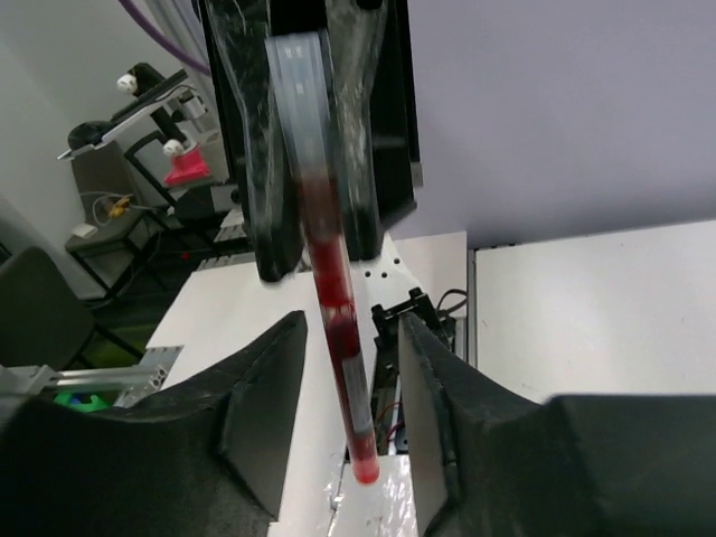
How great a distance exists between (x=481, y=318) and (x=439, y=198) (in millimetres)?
215

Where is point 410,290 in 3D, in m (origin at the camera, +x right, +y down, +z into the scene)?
(0.046, 0.027, 0.477)

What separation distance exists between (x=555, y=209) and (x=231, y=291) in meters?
0.61

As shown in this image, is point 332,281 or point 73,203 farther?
point 73,203

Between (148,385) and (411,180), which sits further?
(148,385)

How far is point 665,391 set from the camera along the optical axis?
46.9cm

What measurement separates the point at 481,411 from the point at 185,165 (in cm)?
140.4

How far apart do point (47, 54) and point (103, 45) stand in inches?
12.63

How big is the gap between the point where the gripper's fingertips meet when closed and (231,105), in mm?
86

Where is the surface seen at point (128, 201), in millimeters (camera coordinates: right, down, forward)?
(-1330, -351, 2419)

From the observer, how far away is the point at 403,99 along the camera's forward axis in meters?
0.15

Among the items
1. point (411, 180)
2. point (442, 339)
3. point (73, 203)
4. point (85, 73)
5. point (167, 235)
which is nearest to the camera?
point (411, 180)

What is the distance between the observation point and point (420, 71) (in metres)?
0.59

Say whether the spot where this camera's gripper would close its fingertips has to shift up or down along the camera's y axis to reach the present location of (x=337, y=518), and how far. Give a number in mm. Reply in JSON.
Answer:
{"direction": "down", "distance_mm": 260}

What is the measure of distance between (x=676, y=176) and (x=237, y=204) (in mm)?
690

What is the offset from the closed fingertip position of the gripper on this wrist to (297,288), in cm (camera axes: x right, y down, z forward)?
(-12.2, 2.2, 65.0)

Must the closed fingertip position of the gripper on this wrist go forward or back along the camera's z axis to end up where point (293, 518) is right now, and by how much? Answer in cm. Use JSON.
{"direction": "forward", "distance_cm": 34.8}

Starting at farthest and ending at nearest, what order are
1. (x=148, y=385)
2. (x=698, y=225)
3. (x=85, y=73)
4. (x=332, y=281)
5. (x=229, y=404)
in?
(x=85, y=73) → (x=148, y=385) → (x=698, y=225) → (x=332, y=281) → (x=229, y=404)

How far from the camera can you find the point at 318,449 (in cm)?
55.1

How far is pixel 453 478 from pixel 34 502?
0.04m

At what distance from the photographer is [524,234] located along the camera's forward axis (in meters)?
0.74

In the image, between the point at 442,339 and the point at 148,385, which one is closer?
the point at 442,339

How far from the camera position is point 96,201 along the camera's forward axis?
7.899 ft

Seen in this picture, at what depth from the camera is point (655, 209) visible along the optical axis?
67.0cm

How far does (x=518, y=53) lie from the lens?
553 mm

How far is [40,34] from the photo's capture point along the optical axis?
2.05 metres

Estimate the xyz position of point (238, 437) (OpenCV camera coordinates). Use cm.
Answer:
(-2.2, 3.0, 7.5)
